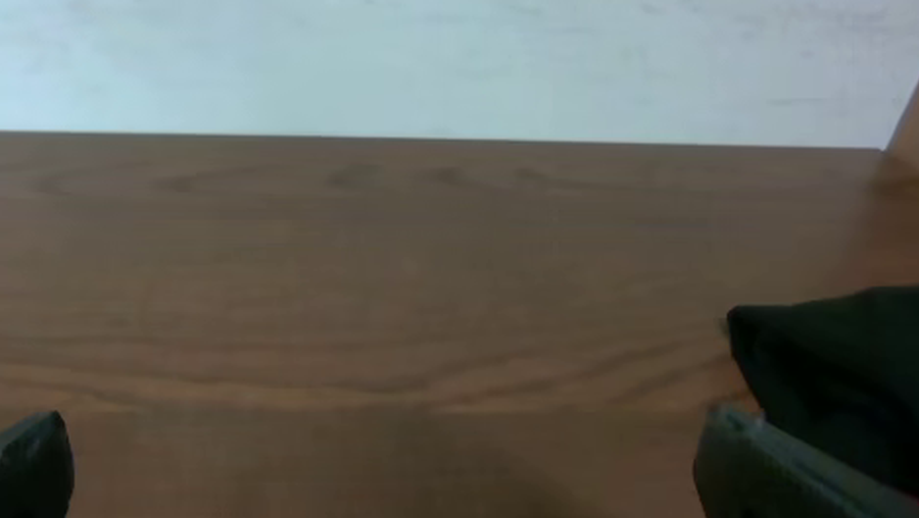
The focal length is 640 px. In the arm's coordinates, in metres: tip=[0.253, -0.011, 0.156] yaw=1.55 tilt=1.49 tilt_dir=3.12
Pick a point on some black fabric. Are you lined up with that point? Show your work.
Black fabric: at (878, 365)
Spot straight below the gripper: below the image
Error right in the image ≈ 0.222 m
Error up in the image ≈ 0.149 m
Image right, in the arm's axes = (cos(yaw), sin(yaw)) = (cos(1.55), sin(1.55)) = (0.021, 1.000)
Image up, in the arm's axes = (-sin(yaw), cos(yaw)) = (-1.000, 0.021)
Move = error right × image right + error up × image up = 0.222 × (0.021, 1.000) + 0.149 × (-1.000, 0.021) = (-0.144, 0.225) m
Goal = tip + move = (0.253, -0.011) + (-0.144, 0.225) = (0.109, 0.214) m
Distance to move = √((-0.144)² + 0.225²) = 0.267 m
Lined up (within 0.02 m)? 0.267 ≥ 0.02, so no
